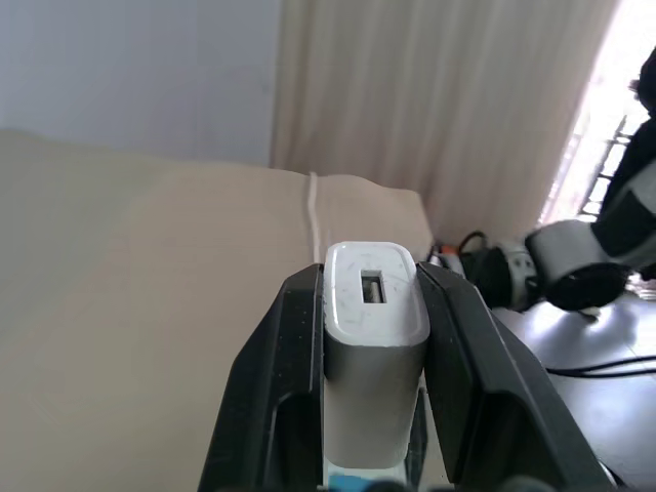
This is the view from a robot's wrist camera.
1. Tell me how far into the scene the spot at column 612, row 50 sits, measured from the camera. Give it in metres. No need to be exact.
1.29 m
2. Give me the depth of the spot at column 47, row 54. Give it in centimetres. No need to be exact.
81 cm
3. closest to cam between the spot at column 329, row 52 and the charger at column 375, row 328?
The charger at column 375, row 328
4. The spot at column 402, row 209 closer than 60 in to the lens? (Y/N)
Y
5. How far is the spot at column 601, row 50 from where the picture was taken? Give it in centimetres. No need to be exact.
126 cm
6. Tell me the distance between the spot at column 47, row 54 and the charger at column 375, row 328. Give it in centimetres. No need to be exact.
101 cm
